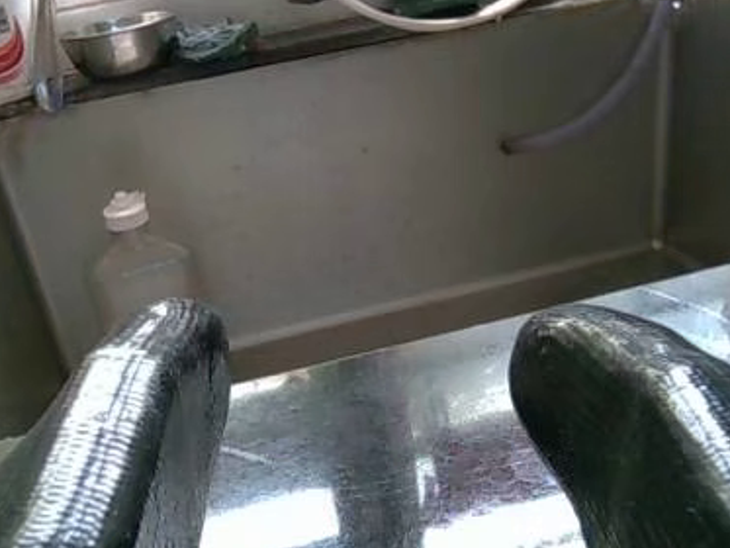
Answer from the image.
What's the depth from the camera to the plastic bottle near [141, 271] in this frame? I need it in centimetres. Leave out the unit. 53
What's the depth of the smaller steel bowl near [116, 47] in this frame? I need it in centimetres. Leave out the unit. 54
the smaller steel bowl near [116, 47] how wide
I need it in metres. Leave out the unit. 0.04
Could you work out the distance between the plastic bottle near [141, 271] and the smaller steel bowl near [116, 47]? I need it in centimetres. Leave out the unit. 16
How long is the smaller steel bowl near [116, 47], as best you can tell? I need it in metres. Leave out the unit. 0.07
